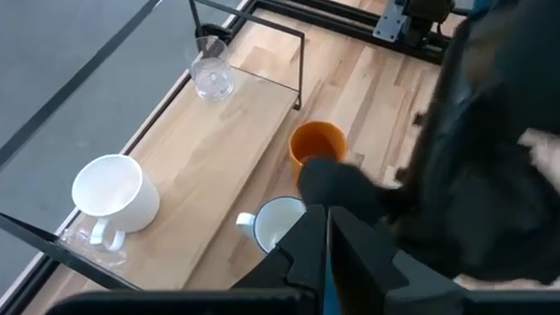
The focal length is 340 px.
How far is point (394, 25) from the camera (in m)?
0.747
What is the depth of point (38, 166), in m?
1.519
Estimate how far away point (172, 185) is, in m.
0.528
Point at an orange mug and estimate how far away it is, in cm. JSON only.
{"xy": [317, 141], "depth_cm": 56.5}
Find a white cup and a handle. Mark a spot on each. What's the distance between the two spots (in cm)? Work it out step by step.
White cup: pixel (115, 192), depth ≈ 42.8 cm
Handle: pixel (115, 246), depth ≈ 44.9 cm
Difference across the image ≈ 7.4 cm
Depth difference = 44.9 - 42.8 = 2.1 cm
Total distance = √(difference across the image² + depth difference²) = √(7.4² + 2.1²) = 7.7 cm
